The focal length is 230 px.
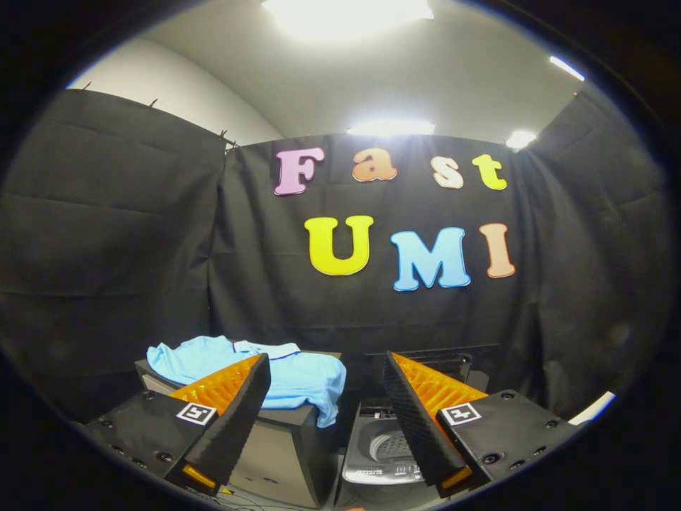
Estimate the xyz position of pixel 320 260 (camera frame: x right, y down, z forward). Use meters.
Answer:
(-0.096, 0.025, 1.100)

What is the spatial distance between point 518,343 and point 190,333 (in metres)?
1.612

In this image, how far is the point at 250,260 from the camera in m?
1.074

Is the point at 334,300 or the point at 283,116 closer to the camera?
the point at 334,300

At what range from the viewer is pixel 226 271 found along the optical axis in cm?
105.5

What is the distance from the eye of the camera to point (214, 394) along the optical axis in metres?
0.078

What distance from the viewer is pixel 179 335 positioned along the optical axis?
804 mm

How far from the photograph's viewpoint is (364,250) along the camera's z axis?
1.077 metres

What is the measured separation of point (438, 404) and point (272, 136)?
3.133 metres

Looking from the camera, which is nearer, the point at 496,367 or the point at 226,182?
the point at 496,367

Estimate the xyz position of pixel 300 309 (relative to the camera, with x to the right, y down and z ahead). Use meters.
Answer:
(-0.190, 0.295, 1.065)

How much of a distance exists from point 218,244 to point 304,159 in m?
0.704

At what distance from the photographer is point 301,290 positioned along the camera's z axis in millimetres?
1078

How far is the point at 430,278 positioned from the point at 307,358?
0.715m

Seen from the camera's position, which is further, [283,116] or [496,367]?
[283,116]

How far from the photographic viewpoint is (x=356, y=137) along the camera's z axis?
46.48 inches

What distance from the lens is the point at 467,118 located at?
192.4cm
